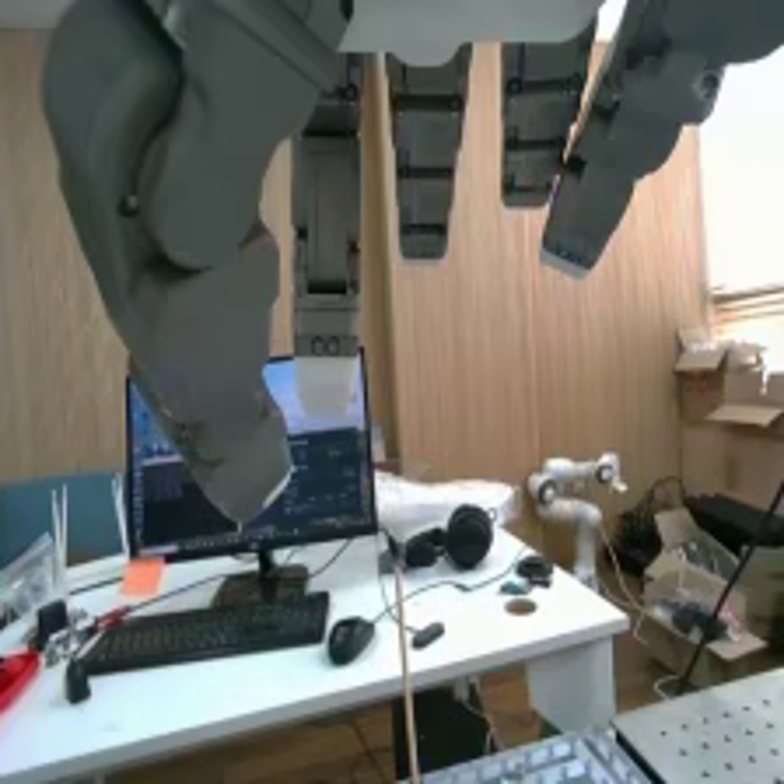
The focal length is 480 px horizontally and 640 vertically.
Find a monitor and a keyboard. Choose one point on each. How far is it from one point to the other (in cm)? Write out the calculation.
Monitor: pixel (327, 495), depth ≈ 108.0 cm
Keyboard: pixel (215, 631), depth ≈ 89.8 cm
Difference across the image ≈ 24.8 cm
Depth difference = 108.0 - 89.8 = 18.2 cm
Total distance = sqrt(difference across the image^2 + depth difference^2) = sqrt(24.8^2 + 18.2^2) = 30.8 cm
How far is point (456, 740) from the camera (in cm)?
107.4
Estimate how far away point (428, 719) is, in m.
1.124
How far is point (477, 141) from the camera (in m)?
2.736
